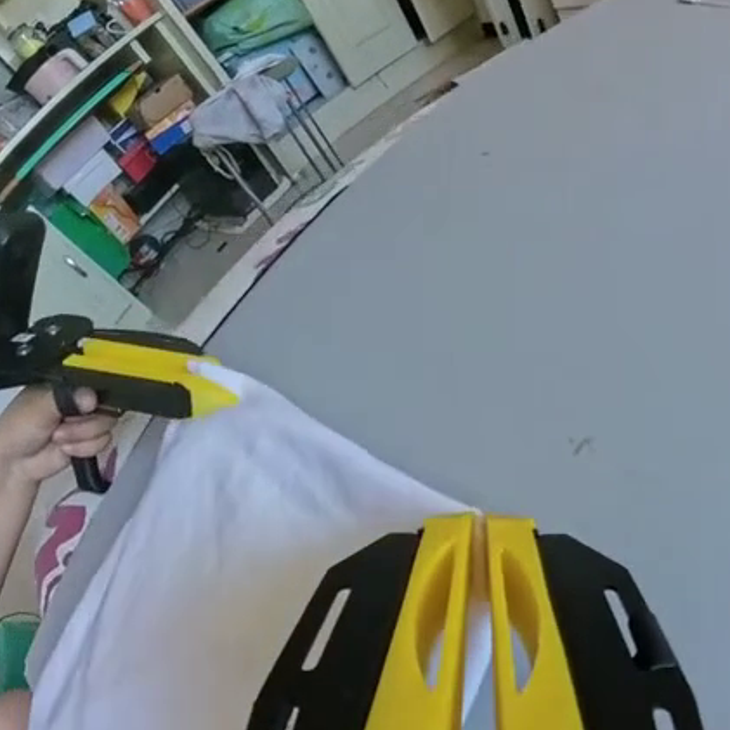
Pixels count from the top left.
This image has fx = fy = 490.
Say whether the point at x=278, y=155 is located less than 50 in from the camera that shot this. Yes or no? No.
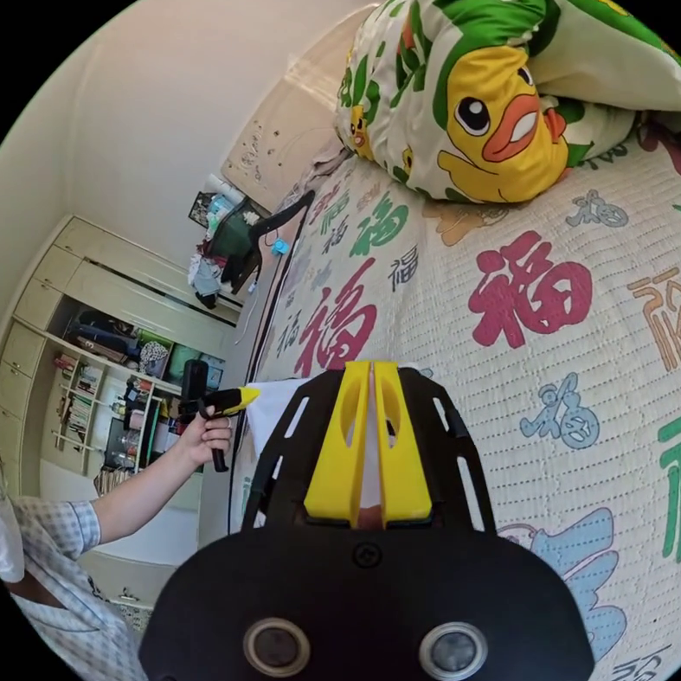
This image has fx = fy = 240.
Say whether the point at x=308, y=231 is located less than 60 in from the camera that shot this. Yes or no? Yes.
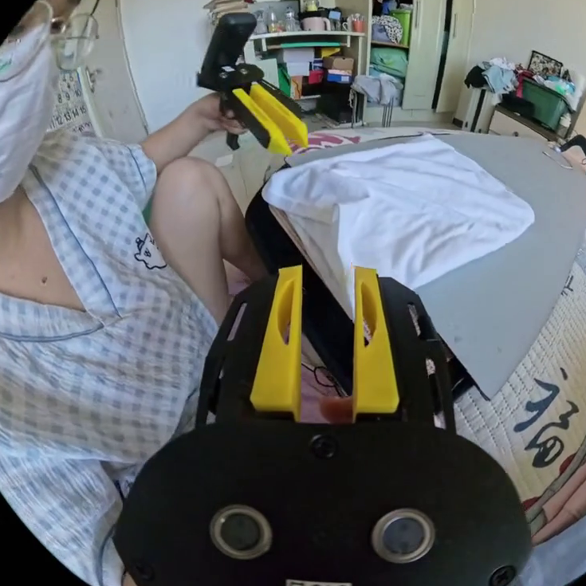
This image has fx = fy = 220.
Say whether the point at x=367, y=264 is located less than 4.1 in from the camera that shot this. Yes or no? No.
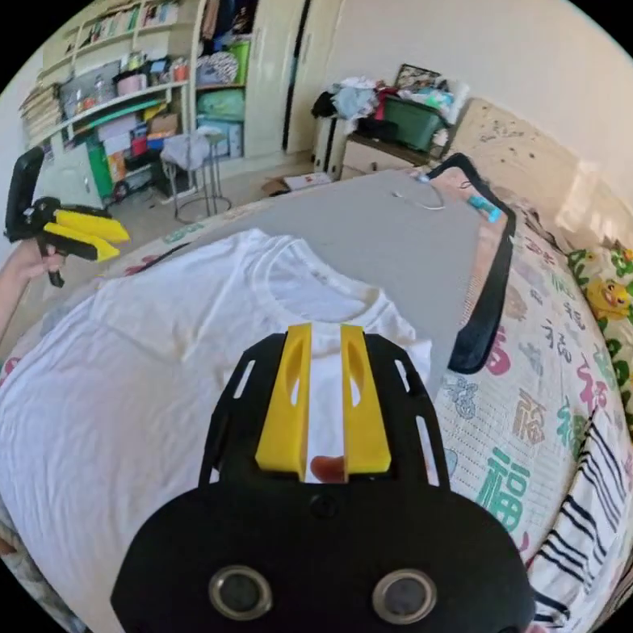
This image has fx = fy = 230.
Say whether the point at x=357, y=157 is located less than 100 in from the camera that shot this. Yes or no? Yes.
